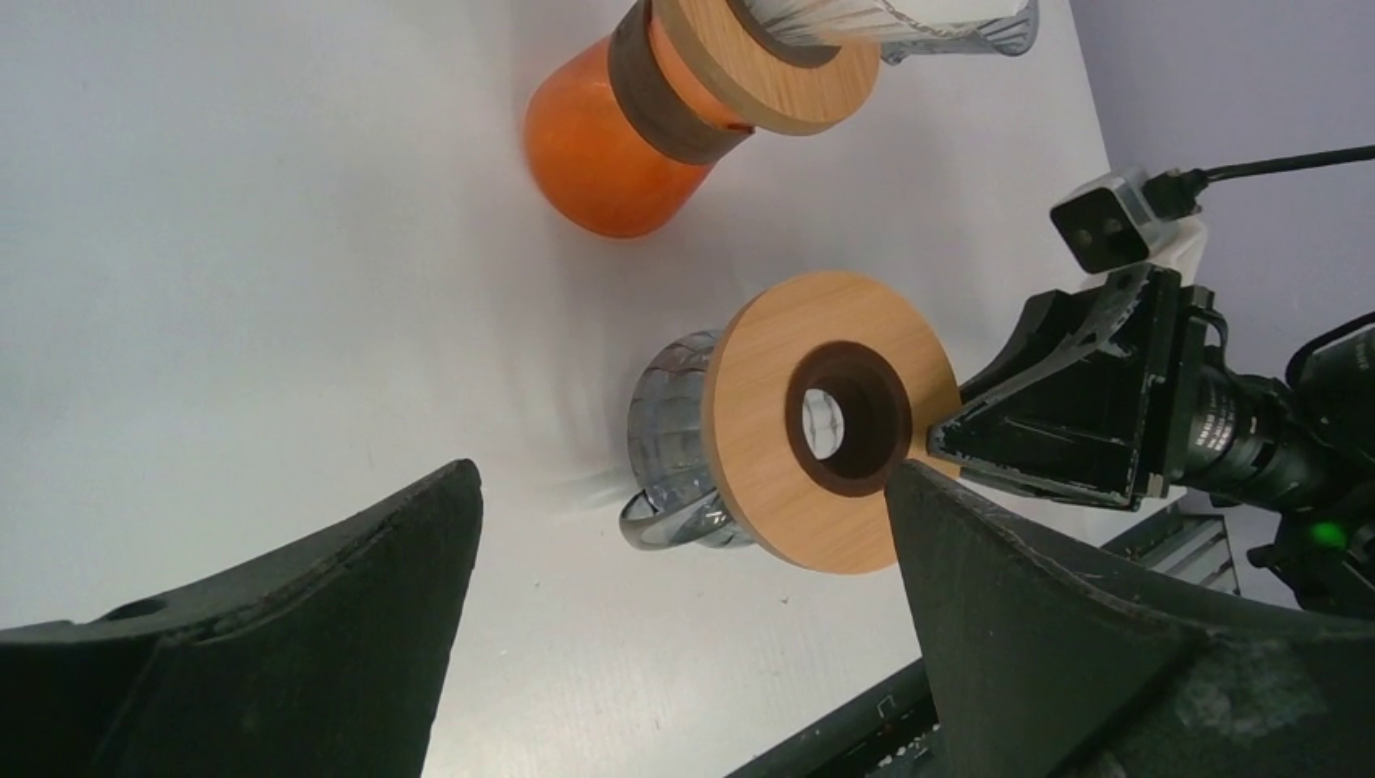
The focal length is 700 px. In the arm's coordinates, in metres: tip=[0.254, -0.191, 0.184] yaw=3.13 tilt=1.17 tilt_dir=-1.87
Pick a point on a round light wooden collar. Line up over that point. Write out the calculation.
Round light wooden collar: pixel (827, 333)
Spot straight below the gripper: (453, 505)
Offset right in the picture ≈ 0.115 m
Offset up in the picture ≈ 0.066 m
Picture right, in the arm's axes = (cos(yaw), sin(yaw)) = (cos(3.13), sin(3.13)) = (-1.000, 0.012)
Picture up, in the arm's axes = (-sin(yaw), cos(yaw)) = (-0.012, -1.000)
Move = offset right · picture right + offset up · picture up = 0.115 · (-1.000, 0.012) + 0.066 · (-0.012, -1.000) = (-0.116, -0.065) m
Target = tip + move = (0.254, -0.191) + (-0.116, -0.065) = (0.138, -0.256) m
Distance to move = √((-0.116)² + (-0.065)²) = 0.133 m
Lined up before the move (within 0.02 m)? 0.133 ≥ 0.02, so no
